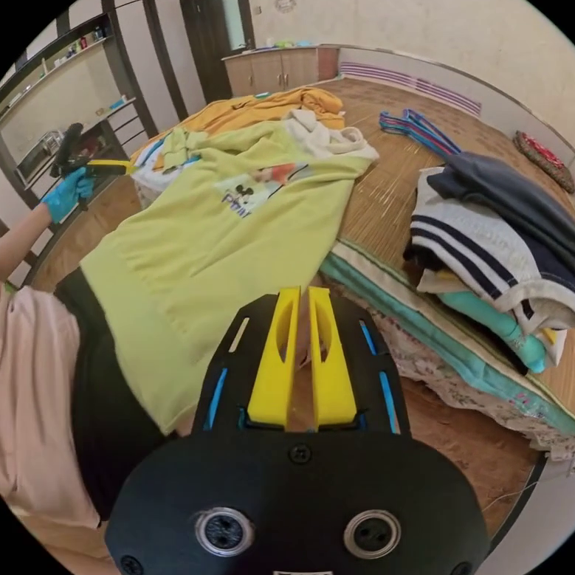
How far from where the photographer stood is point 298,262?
336 millimetres

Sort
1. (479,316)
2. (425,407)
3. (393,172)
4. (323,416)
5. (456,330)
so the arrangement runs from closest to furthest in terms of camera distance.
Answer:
1. (323,416)
2. (479,316)
3. (456,330)
4. (393,172)
5. (425,407)

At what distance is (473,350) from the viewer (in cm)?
27.6

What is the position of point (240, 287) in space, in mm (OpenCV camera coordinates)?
(-66, 0, 290)

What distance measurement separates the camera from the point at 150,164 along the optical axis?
25.92 inches

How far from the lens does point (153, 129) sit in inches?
86.32

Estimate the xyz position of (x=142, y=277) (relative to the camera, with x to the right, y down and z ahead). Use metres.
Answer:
(-0.271, -0.019, 0.335)

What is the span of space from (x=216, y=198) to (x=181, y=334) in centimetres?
32.0

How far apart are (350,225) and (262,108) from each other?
2.298 feet

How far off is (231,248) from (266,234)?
0.218 ft

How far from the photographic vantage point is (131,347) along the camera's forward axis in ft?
0.746

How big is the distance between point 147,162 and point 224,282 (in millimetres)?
826

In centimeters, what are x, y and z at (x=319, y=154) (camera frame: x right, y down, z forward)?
(8.0, -34.0, 46.4)

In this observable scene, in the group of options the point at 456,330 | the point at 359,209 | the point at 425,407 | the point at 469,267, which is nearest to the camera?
the point at 469,267

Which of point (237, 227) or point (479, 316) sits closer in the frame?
point (479, 316)

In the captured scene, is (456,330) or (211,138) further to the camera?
(211,138)

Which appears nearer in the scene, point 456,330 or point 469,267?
point 469,267

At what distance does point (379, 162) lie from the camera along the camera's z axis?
1.707 ft

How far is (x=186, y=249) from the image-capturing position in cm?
37.9

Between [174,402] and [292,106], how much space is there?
3.155 ft

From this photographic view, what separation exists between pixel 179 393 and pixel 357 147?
2.181ft

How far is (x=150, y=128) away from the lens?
7.063ft

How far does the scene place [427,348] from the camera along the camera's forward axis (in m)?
0.349
